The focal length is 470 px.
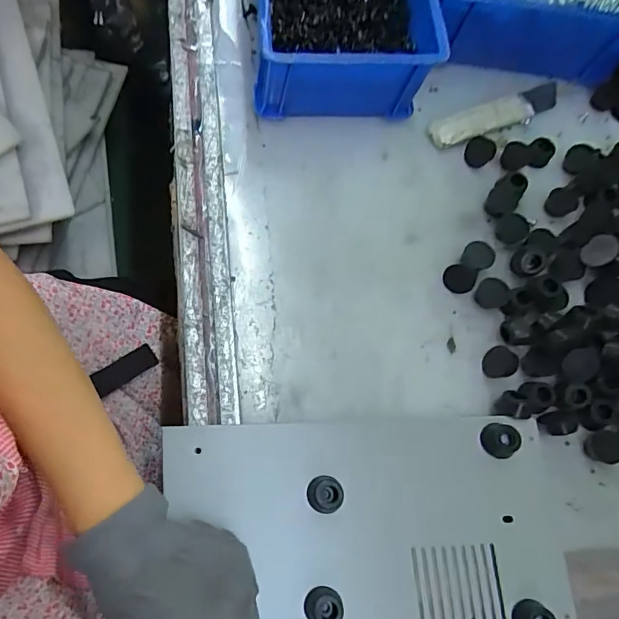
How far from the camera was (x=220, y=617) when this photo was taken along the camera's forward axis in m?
0.217

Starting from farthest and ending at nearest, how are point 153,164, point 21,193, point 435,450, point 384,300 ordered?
point 153,164, point 21,193, point 384,300, point 435,450

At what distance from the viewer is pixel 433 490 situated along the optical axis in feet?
1.103

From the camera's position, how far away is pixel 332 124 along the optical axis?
45.9 centimetres

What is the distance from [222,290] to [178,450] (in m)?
0.133

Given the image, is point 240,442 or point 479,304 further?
point 479,304

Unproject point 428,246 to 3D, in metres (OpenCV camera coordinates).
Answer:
(0.093, -0.047, 0.430)

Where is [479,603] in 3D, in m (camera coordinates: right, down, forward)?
(0.111, 0.198, 0.314)

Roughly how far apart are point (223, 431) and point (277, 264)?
146 millimetres

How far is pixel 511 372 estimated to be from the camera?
15.33 inches

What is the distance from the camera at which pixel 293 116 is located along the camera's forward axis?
455 mm

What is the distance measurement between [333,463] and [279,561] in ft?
0.254

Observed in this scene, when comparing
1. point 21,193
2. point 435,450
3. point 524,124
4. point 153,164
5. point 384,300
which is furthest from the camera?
point 153,164

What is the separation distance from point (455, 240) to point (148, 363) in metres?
0.301

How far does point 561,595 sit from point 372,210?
0.316 m

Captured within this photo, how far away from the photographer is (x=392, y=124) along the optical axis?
0.469 meters

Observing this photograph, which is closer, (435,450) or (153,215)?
(435,450)

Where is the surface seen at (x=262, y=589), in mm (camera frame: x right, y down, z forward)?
(-31, 184, 283)

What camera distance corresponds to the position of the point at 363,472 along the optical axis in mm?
331

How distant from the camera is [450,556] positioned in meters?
0.319

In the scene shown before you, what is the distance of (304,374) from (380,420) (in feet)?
0.216

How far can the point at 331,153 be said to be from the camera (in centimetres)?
44.5

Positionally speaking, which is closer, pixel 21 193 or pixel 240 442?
pixel 240 442
